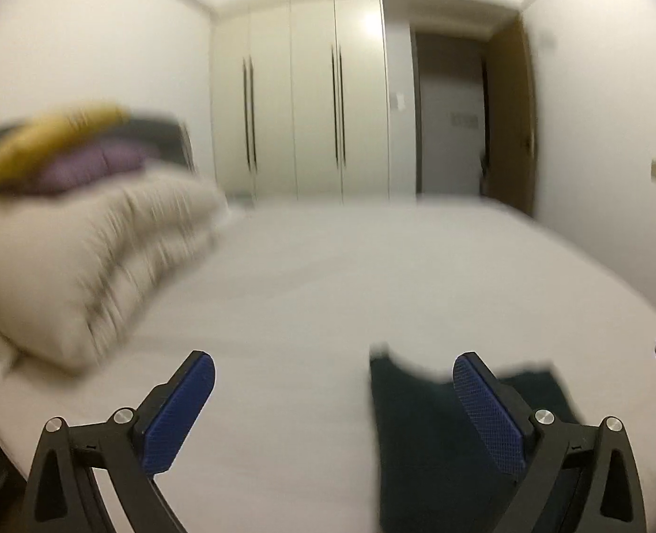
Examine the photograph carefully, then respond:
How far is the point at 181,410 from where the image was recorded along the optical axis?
0.260 feet

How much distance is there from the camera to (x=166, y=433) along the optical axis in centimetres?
6.6

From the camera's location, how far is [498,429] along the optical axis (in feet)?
0.225

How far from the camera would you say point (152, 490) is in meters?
0.039

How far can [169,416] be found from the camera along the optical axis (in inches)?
2.78

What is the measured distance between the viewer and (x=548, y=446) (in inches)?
1.92

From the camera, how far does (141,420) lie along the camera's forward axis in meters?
0.061

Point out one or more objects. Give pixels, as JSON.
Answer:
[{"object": "white sheeted bed", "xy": [295, 297]}, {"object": "dark blue-green folded cloth garment", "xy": [418, 438]}, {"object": "dark open doorway", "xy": [451, 108]}]
